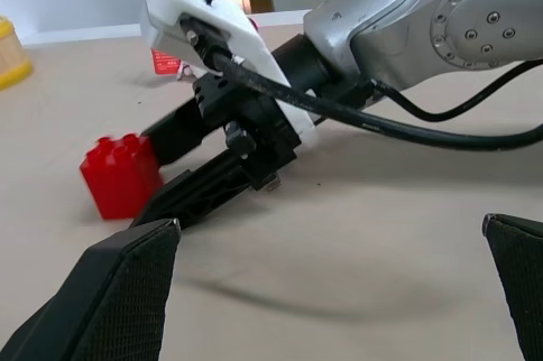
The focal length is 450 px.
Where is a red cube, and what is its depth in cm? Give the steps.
Pixel: (120, 169)
Edges: (88, 189), (158, 162)
Size in the image = sqrt((158 - 88)**2 + (189 - 162)**2) = 75 px
Real size ~ 4.1 cm
Distance from the camera = focal length * real size / size in the image = 450 * 4.1 / 75 = 24.6 cm
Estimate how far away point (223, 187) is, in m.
0.231
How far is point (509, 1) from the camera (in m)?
0.194
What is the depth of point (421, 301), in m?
0.188
